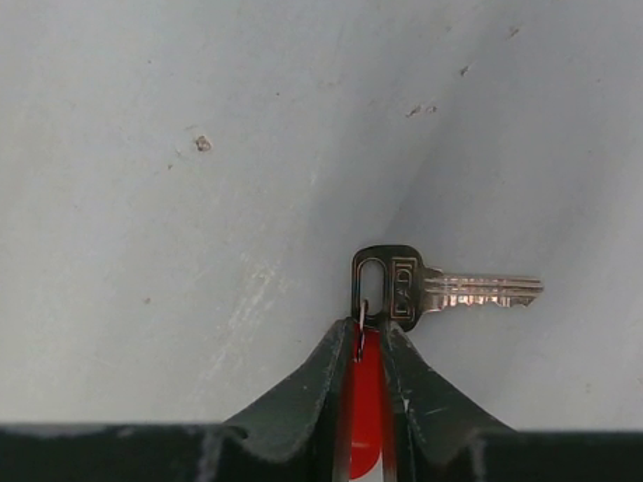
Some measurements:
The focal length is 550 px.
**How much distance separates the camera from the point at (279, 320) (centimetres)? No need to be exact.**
16cm

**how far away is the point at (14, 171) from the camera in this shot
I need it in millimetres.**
158mm

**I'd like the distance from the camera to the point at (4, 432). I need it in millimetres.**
36mm

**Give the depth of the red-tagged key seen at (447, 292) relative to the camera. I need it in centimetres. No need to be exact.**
15cm

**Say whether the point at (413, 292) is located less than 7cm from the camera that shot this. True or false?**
false

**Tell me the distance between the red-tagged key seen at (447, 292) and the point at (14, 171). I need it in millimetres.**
124mm

